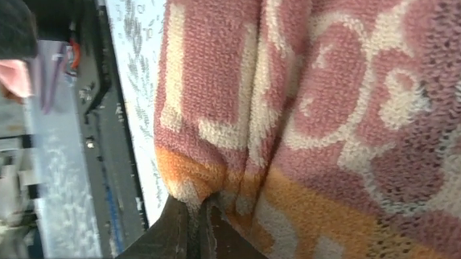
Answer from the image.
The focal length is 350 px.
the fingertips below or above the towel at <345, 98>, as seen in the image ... Below.
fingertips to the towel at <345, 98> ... 7.5 cm.
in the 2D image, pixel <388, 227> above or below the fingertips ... Below.
